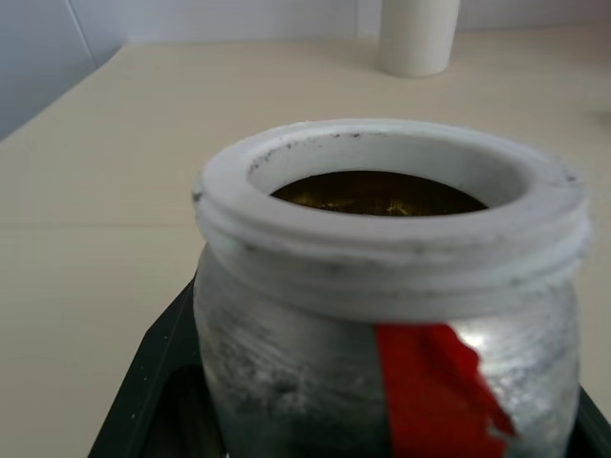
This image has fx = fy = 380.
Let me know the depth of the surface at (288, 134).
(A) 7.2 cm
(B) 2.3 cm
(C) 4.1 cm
A
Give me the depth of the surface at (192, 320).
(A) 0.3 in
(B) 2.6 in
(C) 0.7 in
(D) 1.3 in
B
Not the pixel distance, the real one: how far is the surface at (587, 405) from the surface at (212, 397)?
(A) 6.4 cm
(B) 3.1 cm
A
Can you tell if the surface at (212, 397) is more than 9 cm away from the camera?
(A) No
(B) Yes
A
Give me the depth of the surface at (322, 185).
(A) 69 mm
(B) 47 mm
A
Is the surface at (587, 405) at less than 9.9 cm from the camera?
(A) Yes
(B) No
A
